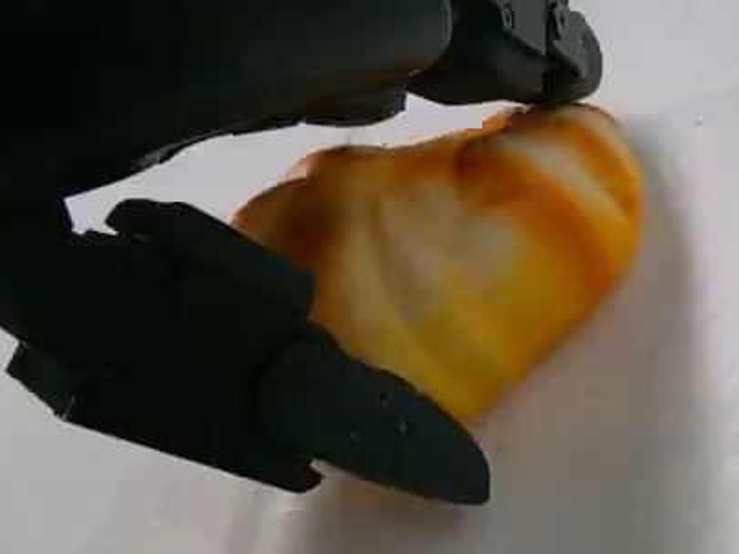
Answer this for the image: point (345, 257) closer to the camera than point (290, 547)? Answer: Yep.
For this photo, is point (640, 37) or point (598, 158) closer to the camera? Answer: It looks like point (598, 158) is nearer.
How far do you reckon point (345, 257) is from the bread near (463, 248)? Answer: Around 0.023 m, point to point.
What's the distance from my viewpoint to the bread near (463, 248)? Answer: The depth is 0.143 m.
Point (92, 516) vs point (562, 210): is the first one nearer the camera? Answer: Nope.
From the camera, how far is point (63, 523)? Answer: Roughly 0.210 m.
